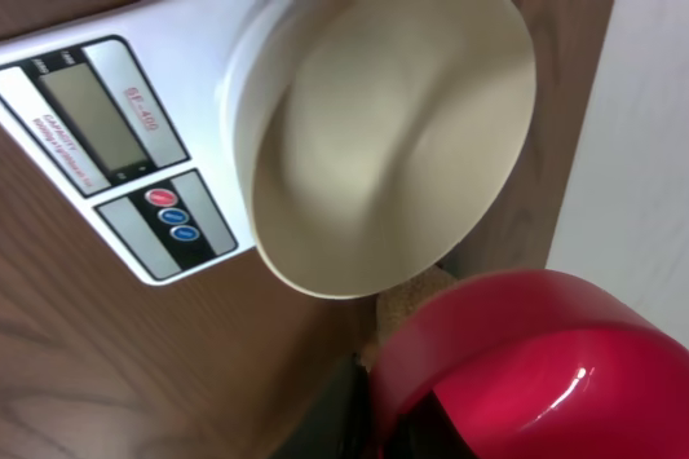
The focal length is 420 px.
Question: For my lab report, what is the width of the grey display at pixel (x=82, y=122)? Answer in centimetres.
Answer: 2.1 cm.

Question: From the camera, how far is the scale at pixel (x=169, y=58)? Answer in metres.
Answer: 0.191 m.

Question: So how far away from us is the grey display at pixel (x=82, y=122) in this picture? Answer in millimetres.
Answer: 190 mm.

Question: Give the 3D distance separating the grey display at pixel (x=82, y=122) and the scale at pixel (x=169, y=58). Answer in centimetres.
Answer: 5.0 cm.

